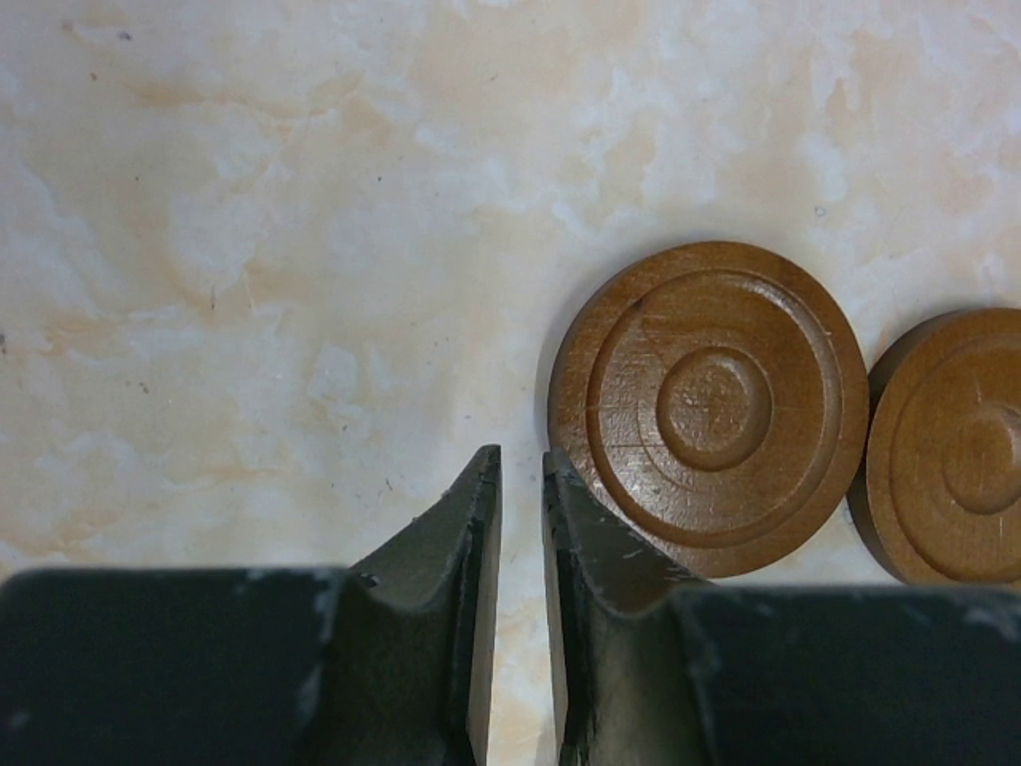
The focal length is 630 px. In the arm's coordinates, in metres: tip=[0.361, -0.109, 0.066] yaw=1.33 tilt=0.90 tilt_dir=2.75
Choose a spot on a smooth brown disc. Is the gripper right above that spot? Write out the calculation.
Smooth brown disc: pixel (710, 386)
Going straight down, the gripper lands at: (496, 447)
Offset right in the image ≈ 0.070 m
Offset up in the image ≈ 0.018 m
Image right, in the arm's axes = (cos(yaw), sin(yaw)) = (cos(1.33), sin(1.33)) = (0.238, 0.971)
Image up, in the arm's axes = (-sin(yaw), cos(yaw)) = (-0.971, 0.238)
Move = offset right · image right + offset up · image up = 0.070 · (0.238, 0.971) + 0.018 · (-0.971, 0.238) = (-0.001, 0.072) m
New position = tip + move = (0.361, -0.109) + (-0.001, 0.072) = (0.360, -0.037) m
Distance to move = √((-0.001)² + 0.072²) = 0.072 m
Lined up (within 0.02 m)? 0.072 ≥ 0.02, so no
